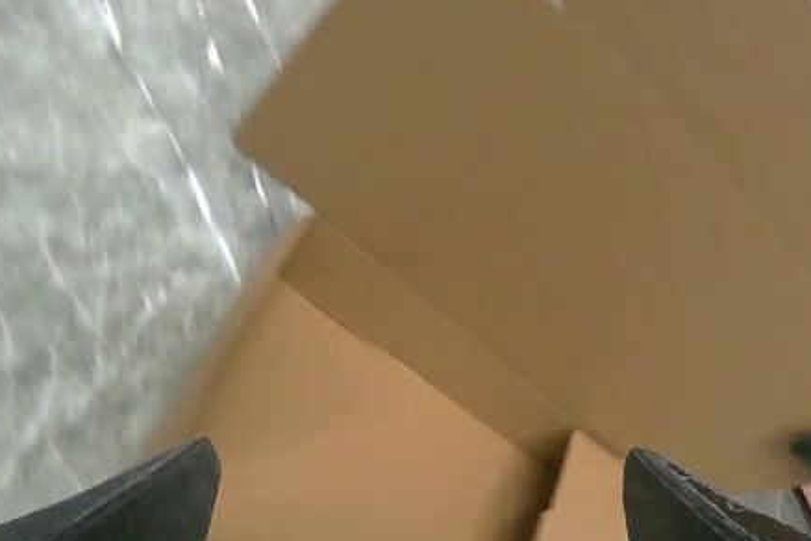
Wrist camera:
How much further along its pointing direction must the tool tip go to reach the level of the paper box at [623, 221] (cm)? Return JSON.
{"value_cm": 15.4}
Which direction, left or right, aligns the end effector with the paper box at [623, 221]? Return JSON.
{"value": "right"}
